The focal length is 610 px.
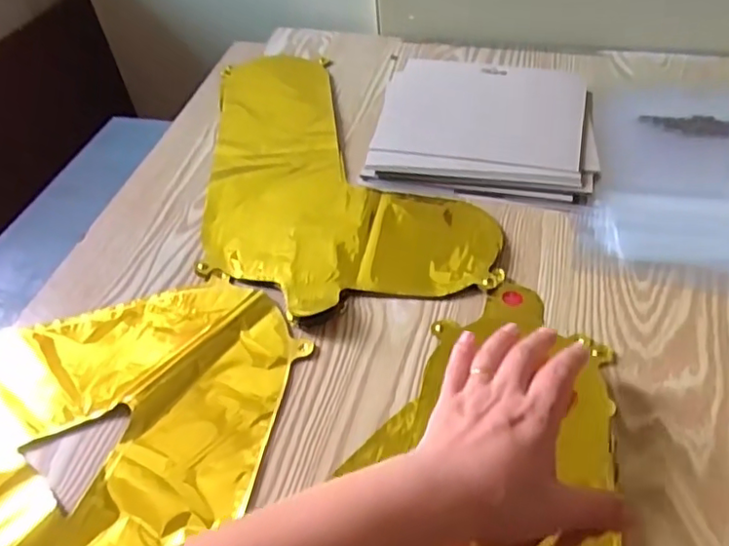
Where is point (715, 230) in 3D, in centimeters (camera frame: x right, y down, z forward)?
(28.9, -3.5, 50.4)

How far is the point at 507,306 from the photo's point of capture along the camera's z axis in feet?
1.522

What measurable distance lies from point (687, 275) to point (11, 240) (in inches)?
24.11

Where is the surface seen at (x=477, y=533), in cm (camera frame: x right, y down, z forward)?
(5.5, 12.8, 30.2)

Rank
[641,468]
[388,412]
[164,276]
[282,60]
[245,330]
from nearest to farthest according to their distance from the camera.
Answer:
[641,468] < [388,412] < [245,330] < [164,276] < [282,60]

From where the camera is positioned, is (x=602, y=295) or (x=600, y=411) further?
(x=602, y=295)

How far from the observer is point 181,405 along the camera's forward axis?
1.380 ft

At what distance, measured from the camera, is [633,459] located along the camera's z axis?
37.0 cm

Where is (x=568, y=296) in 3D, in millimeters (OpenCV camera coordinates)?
(156, 18, 469)

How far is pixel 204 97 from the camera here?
72.1 cm

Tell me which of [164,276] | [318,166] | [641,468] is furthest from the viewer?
[318,166]

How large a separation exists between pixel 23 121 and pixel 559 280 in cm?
90.7

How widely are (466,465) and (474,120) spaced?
1.321 feet

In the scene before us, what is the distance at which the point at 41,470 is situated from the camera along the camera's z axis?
15.92 inches

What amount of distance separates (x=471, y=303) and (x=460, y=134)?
0.694ft

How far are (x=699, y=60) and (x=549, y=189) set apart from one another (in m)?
0.313

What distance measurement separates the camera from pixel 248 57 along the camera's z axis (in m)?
0.783

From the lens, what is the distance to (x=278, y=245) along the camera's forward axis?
526 mm

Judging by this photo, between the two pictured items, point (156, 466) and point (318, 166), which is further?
point (318, 166)

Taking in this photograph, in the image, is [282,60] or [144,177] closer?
[144,177]

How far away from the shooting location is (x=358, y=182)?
583 mm

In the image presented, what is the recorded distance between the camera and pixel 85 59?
43.22 inches

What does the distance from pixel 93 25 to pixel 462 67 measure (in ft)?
2.468
